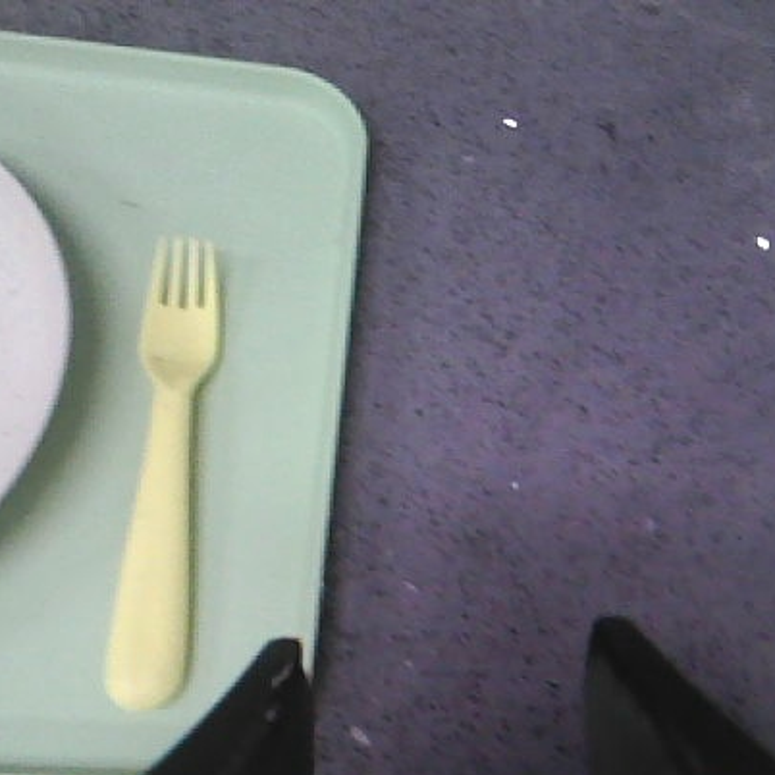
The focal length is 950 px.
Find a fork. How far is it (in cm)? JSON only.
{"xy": [147, 650], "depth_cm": 28.1}
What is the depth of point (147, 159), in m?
0.355
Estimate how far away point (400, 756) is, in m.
0.283
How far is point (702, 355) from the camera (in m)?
0.355
